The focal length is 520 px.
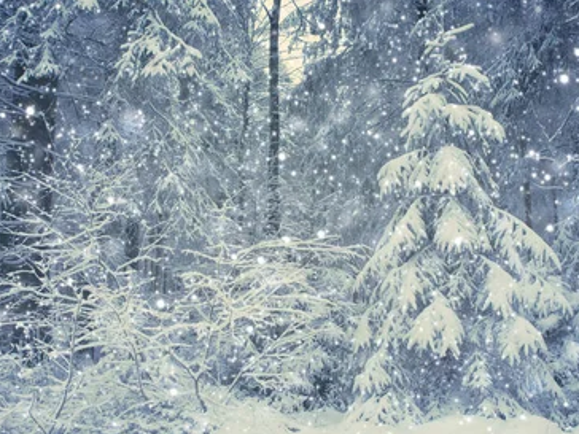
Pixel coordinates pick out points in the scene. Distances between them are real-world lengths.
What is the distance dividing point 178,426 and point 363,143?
6.90 meters

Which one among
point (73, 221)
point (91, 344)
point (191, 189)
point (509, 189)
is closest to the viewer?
point (91, 344)

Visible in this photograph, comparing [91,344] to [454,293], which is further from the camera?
[454,293]

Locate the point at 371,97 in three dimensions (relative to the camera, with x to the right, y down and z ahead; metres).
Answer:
(1.71, -2.49, 10.84)

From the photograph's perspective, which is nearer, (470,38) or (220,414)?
(220,414)

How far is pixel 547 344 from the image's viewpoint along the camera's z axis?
29.0ft

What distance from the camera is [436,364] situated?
7.59 meters

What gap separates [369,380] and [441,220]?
2405mm

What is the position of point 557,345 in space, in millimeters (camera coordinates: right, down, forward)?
(4423, 2117, 8807)

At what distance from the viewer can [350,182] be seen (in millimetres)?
11166

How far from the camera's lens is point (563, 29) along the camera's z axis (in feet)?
31.0

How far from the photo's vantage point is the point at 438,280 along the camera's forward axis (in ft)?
24.5

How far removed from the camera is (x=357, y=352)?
26.0 ft

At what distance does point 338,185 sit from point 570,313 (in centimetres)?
546

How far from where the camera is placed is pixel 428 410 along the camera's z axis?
7374 millimetres

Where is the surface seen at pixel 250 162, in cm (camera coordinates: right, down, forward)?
(-120, -167, 1601)

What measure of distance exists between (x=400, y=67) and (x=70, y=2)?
628cm

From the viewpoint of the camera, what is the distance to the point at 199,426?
572 centimetres

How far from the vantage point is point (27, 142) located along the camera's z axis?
8642 mm

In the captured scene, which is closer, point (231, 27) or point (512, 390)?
point (512, 390)

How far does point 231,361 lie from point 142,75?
4790 mm

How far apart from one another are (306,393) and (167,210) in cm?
396

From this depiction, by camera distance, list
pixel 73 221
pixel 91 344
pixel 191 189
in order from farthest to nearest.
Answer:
pixel 191 189
pixel 73 221
pixel 91 344
